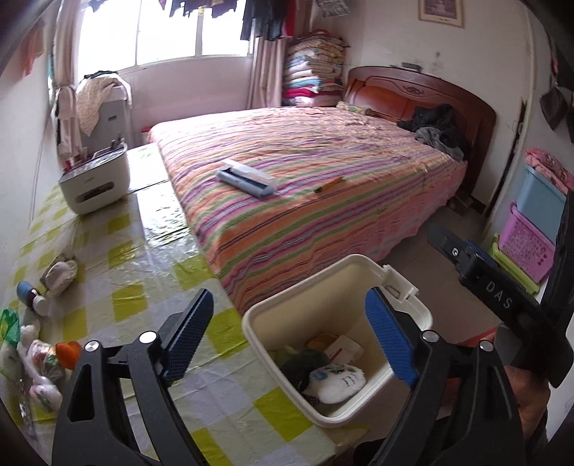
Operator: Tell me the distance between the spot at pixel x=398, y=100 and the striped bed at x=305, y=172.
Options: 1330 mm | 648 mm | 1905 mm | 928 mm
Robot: 1905 mm
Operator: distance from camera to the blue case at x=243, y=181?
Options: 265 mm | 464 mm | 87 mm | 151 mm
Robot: 464 mm
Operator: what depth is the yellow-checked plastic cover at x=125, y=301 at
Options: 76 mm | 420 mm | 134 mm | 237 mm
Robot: 237 mm
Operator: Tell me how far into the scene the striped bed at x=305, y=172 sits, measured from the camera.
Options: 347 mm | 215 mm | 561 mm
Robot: 561 mm
